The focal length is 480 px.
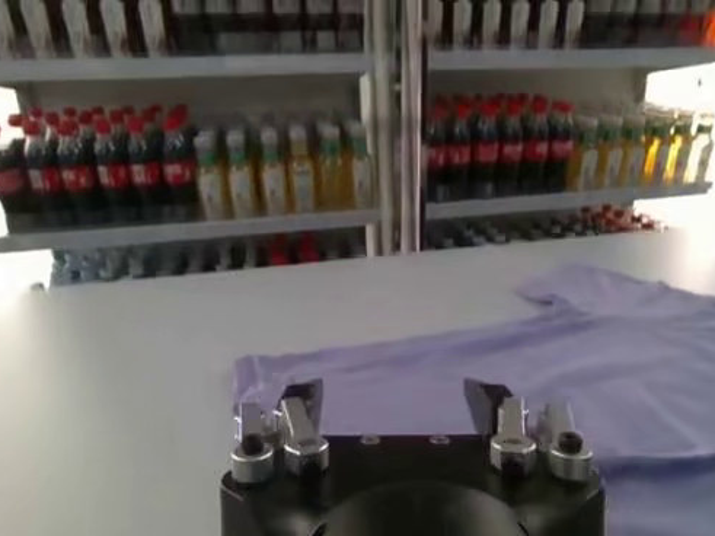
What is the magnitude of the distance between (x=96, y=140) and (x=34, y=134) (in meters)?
0.144

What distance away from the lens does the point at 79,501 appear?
12.68 inches

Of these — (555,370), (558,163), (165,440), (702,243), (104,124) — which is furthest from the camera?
(558,163)

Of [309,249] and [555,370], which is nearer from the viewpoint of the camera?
[555,370]

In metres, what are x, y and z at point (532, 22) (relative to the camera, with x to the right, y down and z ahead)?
(0.432, -0.606, 1.182)

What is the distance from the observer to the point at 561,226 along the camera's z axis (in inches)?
59.06

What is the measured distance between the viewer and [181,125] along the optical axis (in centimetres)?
113.0

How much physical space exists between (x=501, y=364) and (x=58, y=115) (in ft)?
4.018

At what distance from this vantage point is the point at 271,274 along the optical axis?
65.7 cm

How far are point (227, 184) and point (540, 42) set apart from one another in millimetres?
846

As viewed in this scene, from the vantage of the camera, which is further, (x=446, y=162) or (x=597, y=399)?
(x=446, y=162)

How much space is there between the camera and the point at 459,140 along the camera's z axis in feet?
3.968

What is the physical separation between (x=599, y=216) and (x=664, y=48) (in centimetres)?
48.3

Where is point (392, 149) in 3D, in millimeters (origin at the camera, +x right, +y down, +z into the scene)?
(84, -283, 1152)

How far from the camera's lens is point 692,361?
44.7 cm

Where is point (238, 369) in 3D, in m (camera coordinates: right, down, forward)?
(-0.112, 0.095, 0.453)

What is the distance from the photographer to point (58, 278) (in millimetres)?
1272

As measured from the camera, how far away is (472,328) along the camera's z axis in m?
0.514

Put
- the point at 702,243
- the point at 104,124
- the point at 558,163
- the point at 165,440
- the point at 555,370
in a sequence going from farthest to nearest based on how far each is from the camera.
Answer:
the point at 558,163, the point at 104,124, the point at 702,243, the point at 555,370, the point at 165,440

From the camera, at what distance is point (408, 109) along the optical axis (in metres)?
1.031

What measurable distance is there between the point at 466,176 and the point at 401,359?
88.4 cm

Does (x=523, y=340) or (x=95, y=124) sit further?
(x=95, y=124)

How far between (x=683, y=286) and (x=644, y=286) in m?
0.058
